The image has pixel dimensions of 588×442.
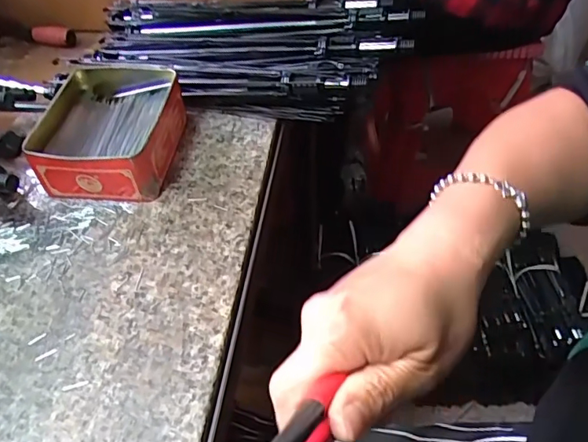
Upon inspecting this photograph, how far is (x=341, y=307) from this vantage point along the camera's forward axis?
21.2cm

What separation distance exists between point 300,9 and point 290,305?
0.732 m

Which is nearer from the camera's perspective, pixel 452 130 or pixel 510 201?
pixel 510 201

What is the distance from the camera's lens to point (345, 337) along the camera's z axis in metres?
0.204

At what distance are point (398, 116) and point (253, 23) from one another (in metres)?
0.967

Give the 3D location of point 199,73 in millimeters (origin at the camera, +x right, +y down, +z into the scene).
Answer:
(-85, -133, 450)

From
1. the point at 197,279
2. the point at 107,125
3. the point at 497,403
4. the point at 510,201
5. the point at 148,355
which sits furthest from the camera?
the point at 497,403

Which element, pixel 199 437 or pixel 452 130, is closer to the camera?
pixel 199 437

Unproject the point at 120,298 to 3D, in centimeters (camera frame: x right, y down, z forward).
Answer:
(-12.0, 5.4, 34.4)

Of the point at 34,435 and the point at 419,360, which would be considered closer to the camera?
the point at 419,360

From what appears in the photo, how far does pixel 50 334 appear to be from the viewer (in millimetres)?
328

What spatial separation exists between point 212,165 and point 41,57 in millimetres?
327

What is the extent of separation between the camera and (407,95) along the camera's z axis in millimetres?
1290

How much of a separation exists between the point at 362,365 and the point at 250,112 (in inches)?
12.15

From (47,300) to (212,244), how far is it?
120 mm

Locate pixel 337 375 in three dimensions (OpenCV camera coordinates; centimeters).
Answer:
(1.8, 6.3, 20.4)

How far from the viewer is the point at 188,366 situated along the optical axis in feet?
1.018

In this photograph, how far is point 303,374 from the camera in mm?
206

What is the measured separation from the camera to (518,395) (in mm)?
1069

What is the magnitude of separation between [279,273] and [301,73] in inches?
25.58

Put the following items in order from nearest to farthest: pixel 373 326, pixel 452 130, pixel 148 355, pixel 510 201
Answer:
1. pixel 373 326
2. pixel 510 201
3. pixel 148 355
4. pixel 452 130

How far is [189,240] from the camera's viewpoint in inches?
14.78

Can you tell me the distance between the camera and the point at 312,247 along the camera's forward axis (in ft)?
3.398
